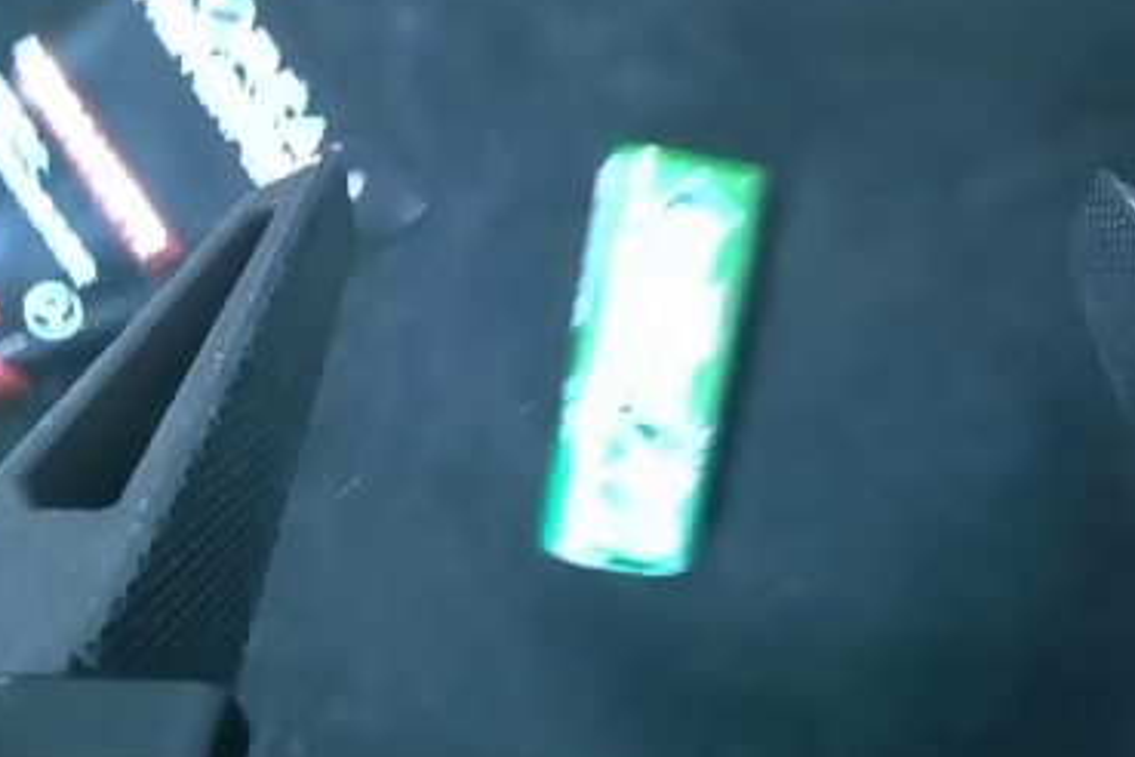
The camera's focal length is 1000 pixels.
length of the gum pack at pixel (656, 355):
85mm.
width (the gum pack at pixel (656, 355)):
32mm.
